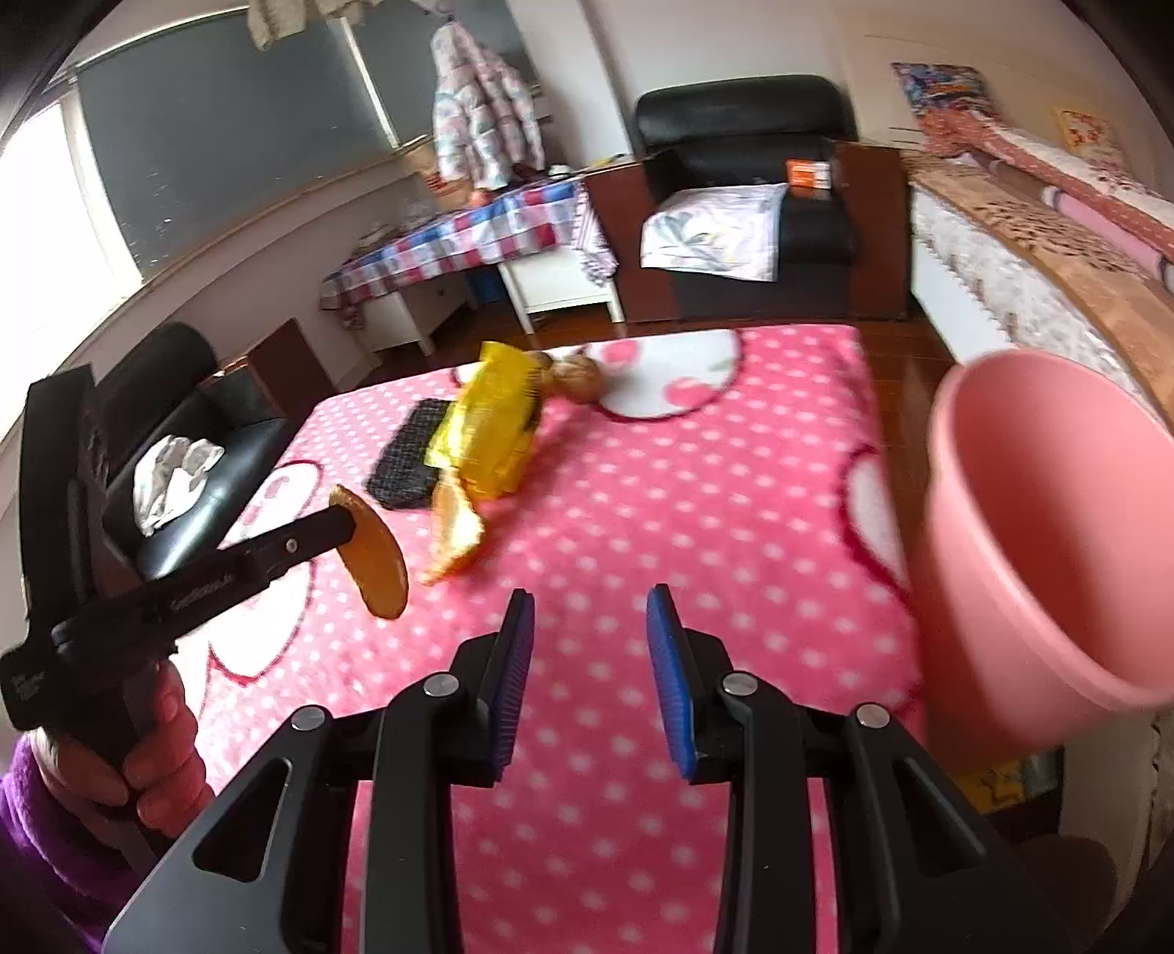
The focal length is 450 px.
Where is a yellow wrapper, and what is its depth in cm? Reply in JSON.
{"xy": [483, 439], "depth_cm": 25.5}
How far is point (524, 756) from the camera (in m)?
0.153
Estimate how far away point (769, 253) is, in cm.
102.7
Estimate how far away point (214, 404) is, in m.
0.999
